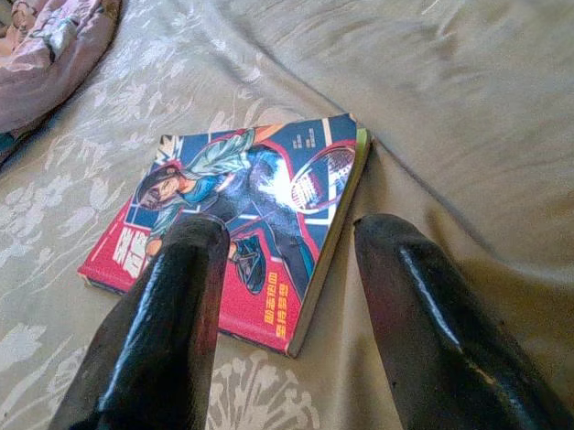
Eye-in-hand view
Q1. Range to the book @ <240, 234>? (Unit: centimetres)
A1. 23.0 centimetres.

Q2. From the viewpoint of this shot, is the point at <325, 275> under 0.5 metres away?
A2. Yes.

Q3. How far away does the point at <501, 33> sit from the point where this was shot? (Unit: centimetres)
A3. 25.0 centimetres.

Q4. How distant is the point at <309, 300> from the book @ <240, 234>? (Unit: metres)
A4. 0.067 metres.

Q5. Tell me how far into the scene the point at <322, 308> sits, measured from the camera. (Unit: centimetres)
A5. 18.8 centimetres.

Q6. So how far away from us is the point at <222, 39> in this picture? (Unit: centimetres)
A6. 47.0 centimetres.

